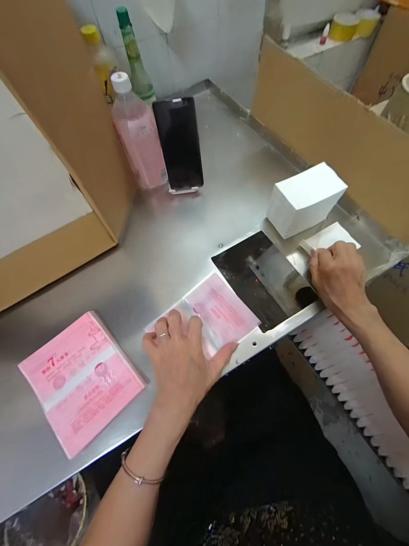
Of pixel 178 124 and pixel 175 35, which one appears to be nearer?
pixel 178 124

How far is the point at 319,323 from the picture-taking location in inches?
17.29

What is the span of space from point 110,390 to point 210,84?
0.825 meters

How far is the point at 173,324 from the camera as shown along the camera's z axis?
1.087 ft

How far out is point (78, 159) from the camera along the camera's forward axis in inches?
12.87

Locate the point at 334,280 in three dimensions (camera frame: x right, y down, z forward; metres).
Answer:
(0.205, 0.011, 0.347)

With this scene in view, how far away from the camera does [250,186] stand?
0.511 metres

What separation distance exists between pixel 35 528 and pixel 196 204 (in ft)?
3.243

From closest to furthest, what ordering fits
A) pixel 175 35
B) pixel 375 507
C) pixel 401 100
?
1. pixel 401 100
2. pixel 175 35
3. pixel 375 507

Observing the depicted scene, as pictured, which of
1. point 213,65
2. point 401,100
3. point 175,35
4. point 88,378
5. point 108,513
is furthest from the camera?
point 213,65

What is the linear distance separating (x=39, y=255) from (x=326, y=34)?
46.42 inches

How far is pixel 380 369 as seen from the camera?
0.324 meters

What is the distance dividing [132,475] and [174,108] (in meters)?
0.562

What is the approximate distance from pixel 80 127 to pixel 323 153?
438 millimetres

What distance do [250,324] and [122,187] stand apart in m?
0.372

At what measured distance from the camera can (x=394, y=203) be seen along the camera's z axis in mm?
378

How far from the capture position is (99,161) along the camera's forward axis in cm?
37.6

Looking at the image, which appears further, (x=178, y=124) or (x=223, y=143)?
(x=223, y=143)

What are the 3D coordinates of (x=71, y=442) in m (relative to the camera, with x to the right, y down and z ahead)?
(-0.181, 0.230, 0.300)

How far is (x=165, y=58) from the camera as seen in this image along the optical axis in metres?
0.580

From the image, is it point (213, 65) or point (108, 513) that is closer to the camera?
point (108, 513)

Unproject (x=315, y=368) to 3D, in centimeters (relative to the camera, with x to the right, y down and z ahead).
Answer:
(21.8, 18.6, 43.3)

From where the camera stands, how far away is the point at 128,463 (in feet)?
0.912
